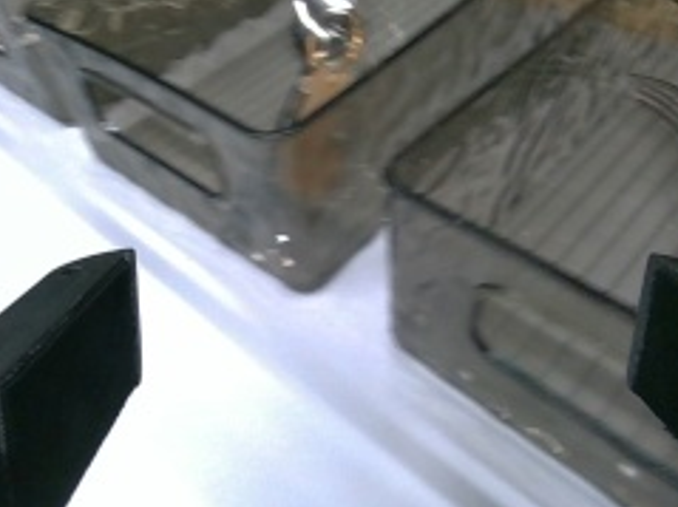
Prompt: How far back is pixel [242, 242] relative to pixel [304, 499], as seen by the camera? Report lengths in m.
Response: 0.054m

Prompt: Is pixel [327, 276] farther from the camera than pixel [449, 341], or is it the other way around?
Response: Pixel [327, 276]

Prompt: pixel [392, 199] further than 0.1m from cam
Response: Yes

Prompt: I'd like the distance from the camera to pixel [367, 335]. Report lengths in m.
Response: 0.219m

